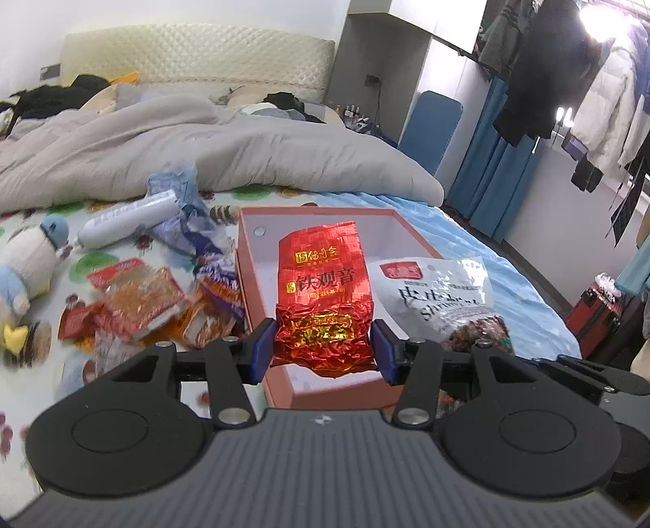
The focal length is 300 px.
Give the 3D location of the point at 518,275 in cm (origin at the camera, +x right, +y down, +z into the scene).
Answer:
(54.4, 5.6, 73.4)

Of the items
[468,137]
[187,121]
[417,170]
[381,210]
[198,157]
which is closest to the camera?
[381,210]

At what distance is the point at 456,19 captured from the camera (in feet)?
4.544

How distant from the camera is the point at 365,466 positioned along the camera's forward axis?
45 millimetres

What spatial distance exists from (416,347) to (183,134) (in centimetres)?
81.4

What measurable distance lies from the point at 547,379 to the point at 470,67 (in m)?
2.342

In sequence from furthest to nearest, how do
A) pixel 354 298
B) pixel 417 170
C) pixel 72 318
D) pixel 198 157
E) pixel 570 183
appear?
pixel 570 183 → pixel 417 170 → pixel 198 157 → pixel 72 318 → pixel 354 298

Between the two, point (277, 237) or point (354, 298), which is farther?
point (277, 237)

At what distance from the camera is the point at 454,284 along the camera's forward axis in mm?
234

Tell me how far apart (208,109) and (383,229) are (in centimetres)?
73.2

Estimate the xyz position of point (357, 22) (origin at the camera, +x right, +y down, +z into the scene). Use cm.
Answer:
(22.1, -160.0, 162.5)

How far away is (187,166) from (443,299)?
62.0 centimetres

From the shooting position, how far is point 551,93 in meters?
0.922

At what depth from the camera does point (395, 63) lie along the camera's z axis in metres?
1.776

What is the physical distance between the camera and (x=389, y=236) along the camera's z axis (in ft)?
2.013

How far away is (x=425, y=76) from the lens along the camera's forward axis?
1.625m

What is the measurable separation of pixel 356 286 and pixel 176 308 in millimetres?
311

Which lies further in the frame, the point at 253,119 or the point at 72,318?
the point at 253,119

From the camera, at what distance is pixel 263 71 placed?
165.1 centimetres

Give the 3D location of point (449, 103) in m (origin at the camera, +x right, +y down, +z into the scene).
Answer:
(0.727, -0.885, 1.511)

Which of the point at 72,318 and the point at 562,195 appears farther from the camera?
the point at 562,195

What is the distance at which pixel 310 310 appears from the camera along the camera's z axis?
157 mm

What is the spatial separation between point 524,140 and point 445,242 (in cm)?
160.9
